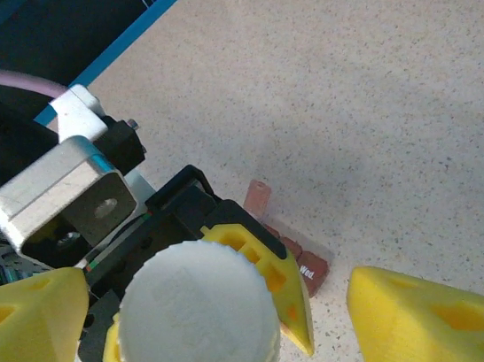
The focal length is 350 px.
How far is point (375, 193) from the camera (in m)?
0.374
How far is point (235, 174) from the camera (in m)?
0.458
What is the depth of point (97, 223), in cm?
13.5
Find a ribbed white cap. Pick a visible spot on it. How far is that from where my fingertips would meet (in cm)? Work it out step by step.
Where the fingertips would meet: pixel (216, 284), depth ≈ 9.3 cm
Ribbed white cap: pixel (197, 307), depth ≈ 8.4 cm
Ahead = object depth - fingertip depth = 8.4 - 9.3 = -0.9 cm
Right of the fingertips ≈ -0.5 cm
Down from the fingertips ≈ 0.2 cm
Straight-line distance = √(ahead² + right² + down²) = √((-0.9)² + (-0.5)² + 0.2²) = 1.0 cm
